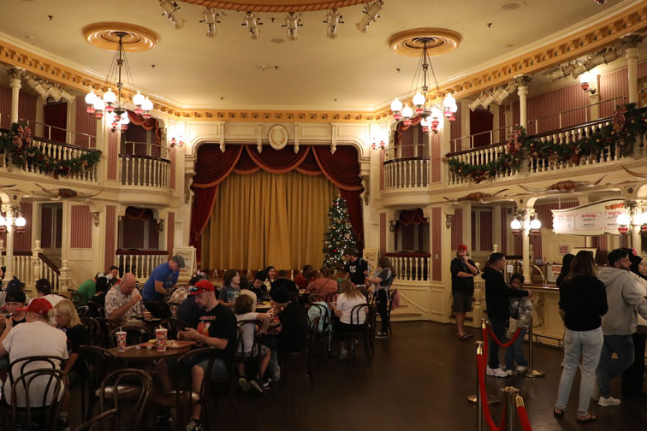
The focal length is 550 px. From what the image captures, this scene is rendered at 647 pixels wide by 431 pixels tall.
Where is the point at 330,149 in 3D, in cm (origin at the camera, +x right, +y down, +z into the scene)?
(19, -178, 1470)

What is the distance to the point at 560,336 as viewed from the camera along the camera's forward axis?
8.75 meters

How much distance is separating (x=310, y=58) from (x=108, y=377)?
8624mm

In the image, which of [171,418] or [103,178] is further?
[103,178]

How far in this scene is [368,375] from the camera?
23.1 feet

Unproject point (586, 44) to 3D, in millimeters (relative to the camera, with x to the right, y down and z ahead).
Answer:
(4401, -2861, 9341)

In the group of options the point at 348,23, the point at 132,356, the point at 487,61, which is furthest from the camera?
the point at 487,61

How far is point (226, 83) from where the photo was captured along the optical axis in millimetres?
12398

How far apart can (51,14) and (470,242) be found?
9.58 meters

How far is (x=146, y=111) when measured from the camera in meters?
8.98

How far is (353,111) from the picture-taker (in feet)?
47.8

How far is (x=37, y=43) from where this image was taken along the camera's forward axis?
994cm

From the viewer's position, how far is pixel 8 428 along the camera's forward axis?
3.81m

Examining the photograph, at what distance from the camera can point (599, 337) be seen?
5030 mm

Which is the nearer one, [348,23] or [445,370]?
[445,370]

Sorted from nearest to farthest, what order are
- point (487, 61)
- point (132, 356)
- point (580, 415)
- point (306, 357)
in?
point (132, 356) < point (580, 415) < point (306, 357) < point (487, 61)

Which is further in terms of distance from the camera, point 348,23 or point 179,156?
point 179,156

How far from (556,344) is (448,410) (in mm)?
4182

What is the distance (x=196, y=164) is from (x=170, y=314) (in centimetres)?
781

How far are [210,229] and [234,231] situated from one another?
2.16ft

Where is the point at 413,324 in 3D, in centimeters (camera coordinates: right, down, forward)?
(197, 238, 1211)

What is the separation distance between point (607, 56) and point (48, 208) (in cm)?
1248

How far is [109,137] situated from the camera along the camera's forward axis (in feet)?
40.2
